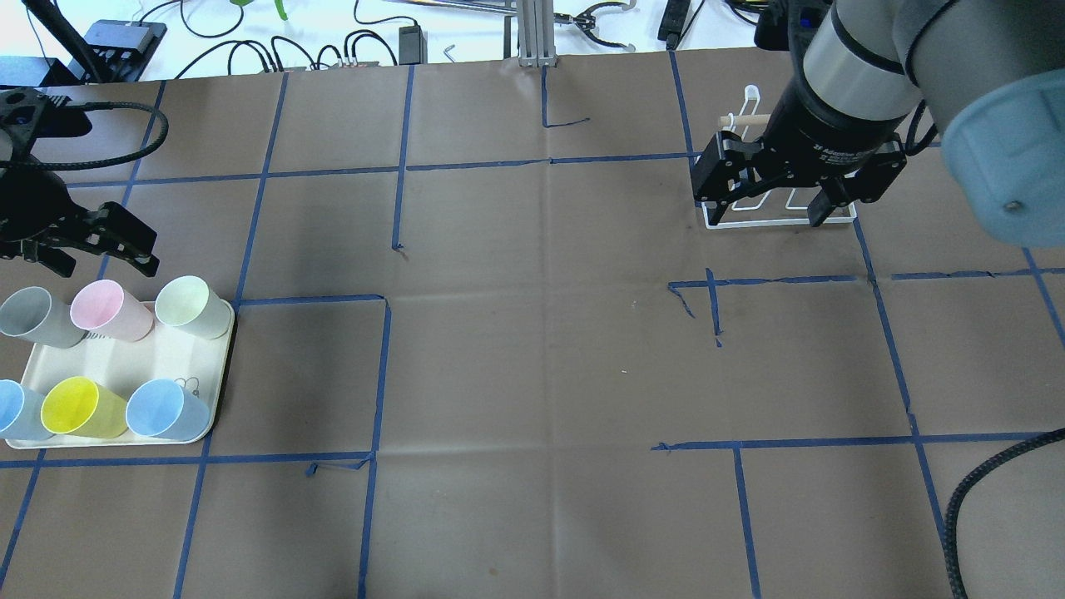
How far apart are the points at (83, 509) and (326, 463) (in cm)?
33.6
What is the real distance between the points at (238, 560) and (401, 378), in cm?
30.6
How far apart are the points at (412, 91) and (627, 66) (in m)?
0.395
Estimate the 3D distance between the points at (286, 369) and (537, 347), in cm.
37.2
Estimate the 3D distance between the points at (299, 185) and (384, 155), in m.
0.152
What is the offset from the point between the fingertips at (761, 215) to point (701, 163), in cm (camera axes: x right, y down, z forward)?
-7.6, -3.0, -7.5
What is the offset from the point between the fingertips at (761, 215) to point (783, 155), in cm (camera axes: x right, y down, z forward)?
-3.0, -2.5, -11.7
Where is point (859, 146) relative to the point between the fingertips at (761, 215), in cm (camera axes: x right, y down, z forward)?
0.4, -2.2, -15.3
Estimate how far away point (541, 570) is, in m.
0.724
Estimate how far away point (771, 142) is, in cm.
41.8
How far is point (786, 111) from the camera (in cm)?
39.2
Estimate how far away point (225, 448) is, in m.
0.811
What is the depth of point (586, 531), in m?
0.739
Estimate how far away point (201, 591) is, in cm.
74.0
